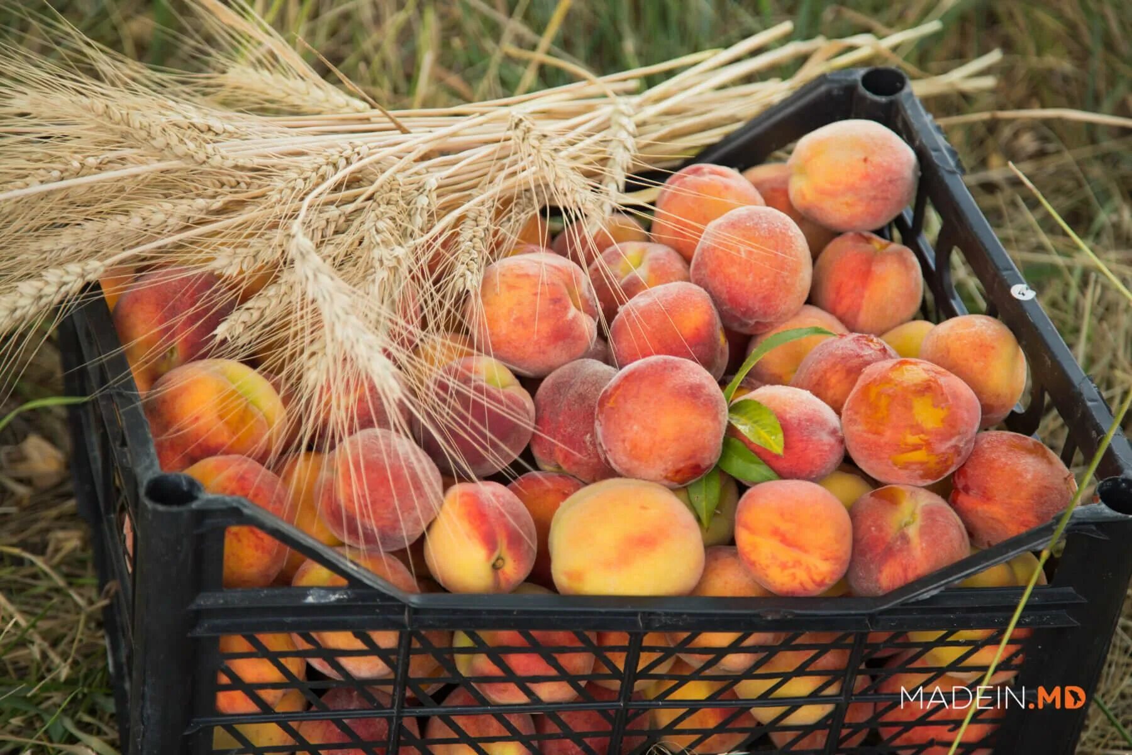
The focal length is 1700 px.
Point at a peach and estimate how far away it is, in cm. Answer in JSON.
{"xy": [626, 541], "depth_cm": 81.8}
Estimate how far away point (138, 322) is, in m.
0.902
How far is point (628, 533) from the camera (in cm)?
82.0
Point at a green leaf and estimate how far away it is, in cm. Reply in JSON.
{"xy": [766, 348], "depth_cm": 90.3}
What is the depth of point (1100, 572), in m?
0.813
